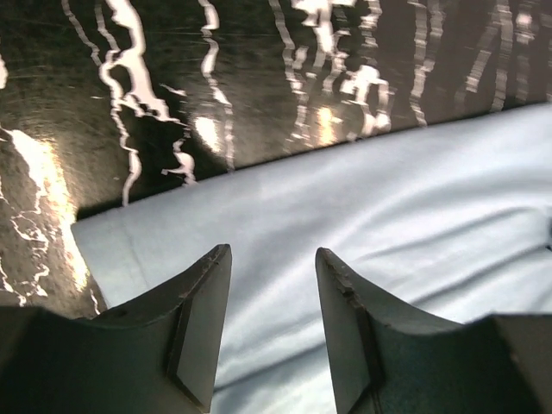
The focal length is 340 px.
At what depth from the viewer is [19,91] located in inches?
5.61

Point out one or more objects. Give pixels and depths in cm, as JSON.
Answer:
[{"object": "teal cloth", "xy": [388, 216], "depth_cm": 24.0}]

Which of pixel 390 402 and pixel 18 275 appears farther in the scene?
pixel 18 275

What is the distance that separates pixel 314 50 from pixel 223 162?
0.080 meters

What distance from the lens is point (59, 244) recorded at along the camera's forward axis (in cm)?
16.8

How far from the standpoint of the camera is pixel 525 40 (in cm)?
24.0

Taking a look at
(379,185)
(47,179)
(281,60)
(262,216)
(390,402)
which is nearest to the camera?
(390,402)

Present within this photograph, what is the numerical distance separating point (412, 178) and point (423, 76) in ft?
0.222

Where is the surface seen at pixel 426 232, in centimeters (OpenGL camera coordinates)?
(11.6, -1.7, -26.0)

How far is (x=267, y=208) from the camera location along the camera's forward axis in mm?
204

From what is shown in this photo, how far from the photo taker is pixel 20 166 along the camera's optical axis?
0.151 meters

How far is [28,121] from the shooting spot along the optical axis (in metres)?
0.147

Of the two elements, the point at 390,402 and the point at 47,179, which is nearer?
the point at 390,402

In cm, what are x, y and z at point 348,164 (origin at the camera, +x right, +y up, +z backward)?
(4.5, 2.9, -21.4)

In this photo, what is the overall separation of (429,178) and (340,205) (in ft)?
0.240

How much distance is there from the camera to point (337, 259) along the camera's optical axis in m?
0.126

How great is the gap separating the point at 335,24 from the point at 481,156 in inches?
6.06

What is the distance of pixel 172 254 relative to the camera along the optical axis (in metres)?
0.191
